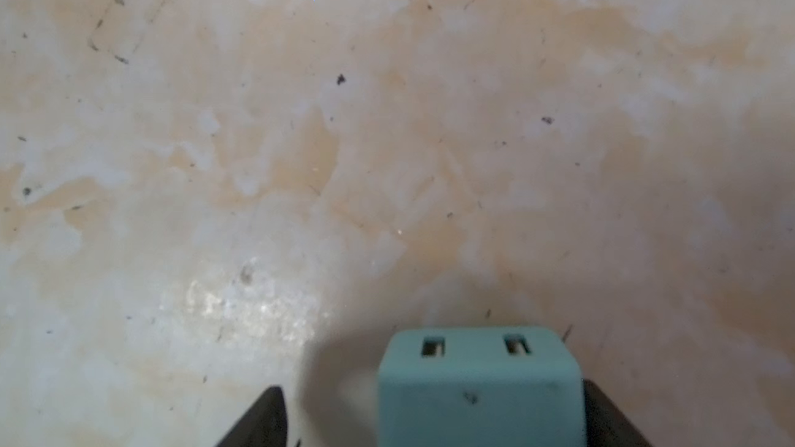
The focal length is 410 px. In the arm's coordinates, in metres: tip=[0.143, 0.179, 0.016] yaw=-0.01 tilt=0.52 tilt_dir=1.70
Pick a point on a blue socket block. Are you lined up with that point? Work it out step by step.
Blue socket block: pixel (481, 407)
Spot straight below the gripper: (420, 412)
Error right in the picture ~ 0.013 m
Error up in the picture ~ 0.010 m
Picture right, in the arm's axes = (cos(yaw), sin(yaw)) = (cos(-0.01), sin(-0.01)) = (1.000, -0.010)
Picture up, in the arm's axes = (-sin(yaw), cos(yaw)) = (0.010, 1.000)
Move = error right * picture right + error up * picture up = 0.013 * (1.000, -0.010) + 0.010 * (0.010, 1.000) = (0.013, 0.010) m
New position = tip + move = (0.143, 0.179) + (0.013, 0.010) = (0.156, 0.189) m
Distance to move = sqrt(0.013**2 + 0.010**2) = 0.016 m
Lined up (within 0.02 m)? 0.016 < 0.02, so yes
